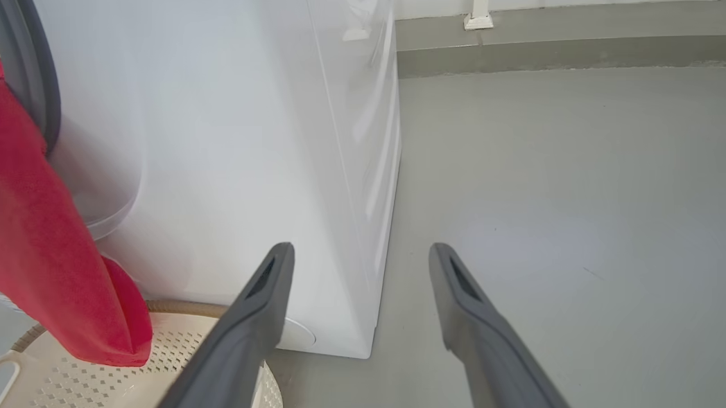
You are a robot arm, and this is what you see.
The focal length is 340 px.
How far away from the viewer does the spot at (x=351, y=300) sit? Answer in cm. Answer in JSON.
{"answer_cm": 28.7}

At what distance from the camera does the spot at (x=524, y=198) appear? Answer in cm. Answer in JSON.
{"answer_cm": 53.7}

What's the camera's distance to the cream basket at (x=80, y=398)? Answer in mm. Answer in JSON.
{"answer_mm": 368}

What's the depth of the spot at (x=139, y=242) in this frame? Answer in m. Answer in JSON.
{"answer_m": 0.268}

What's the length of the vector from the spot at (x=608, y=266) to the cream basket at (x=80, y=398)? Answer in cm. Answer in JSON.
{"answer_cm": 65.4}

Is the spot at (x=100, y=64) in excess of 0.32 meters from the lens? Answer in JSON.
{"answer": false}

